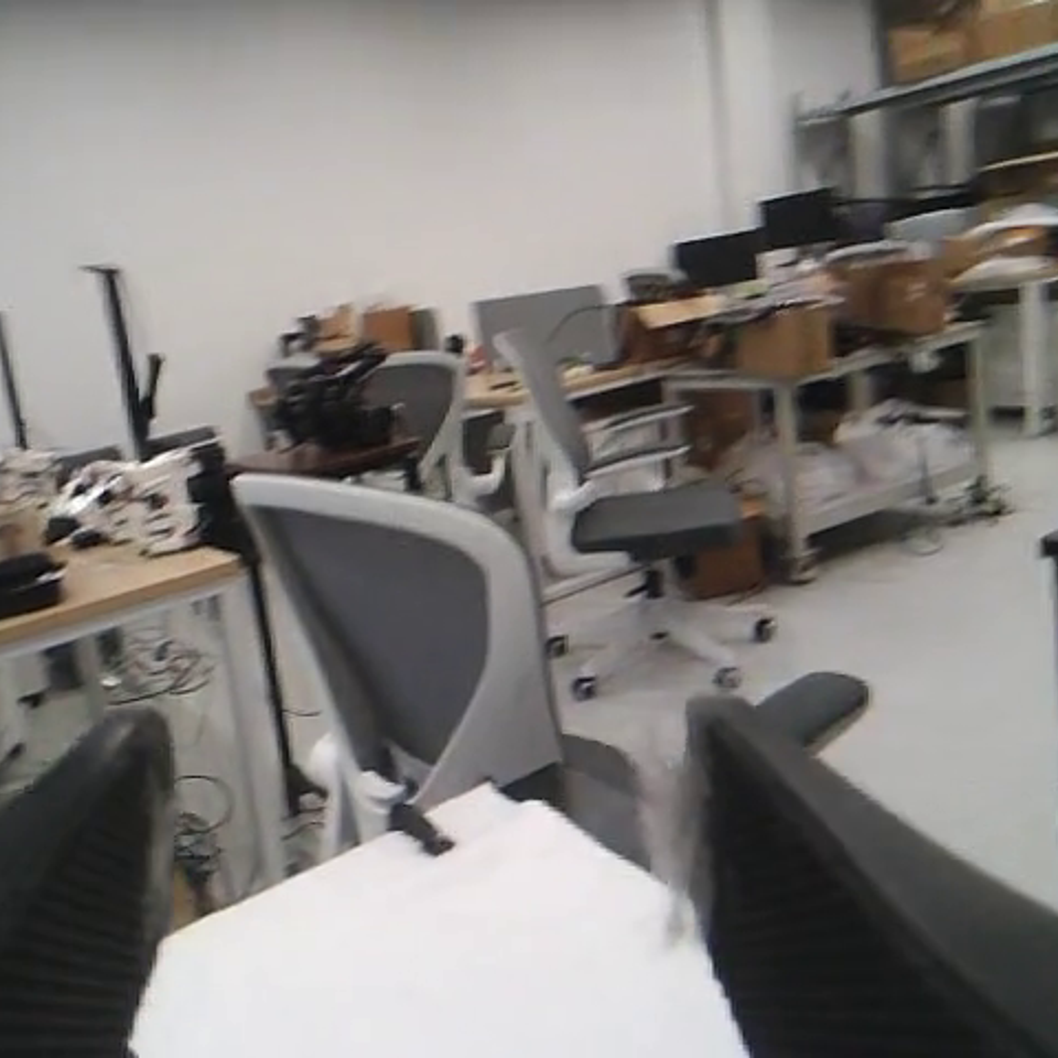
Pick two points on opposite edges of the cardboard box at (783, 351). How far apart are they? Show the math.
Real size: about 21.5 cm
Edge pixels: (780, 308), (786, 376)
Apparent size = sqrt((786 - 780)^2 + (376 - 308)^2) = 68 px
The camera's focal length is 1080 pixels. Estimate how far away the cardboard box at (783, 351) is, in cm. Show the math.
Distance from the camera = focal length * real size / apparent size = 1080 * 21.5 / 68 = 341.5 cm
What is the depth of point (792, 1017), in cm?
9.1
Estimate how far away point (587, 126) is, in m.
5.42
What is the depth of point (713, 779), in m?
0.11
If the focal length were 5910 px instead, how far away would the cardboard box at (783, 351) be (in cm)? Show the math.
Distance from the camera = focal length * real size / apparent size = 5910 * 21.5 / 68 = 1868.6 cm
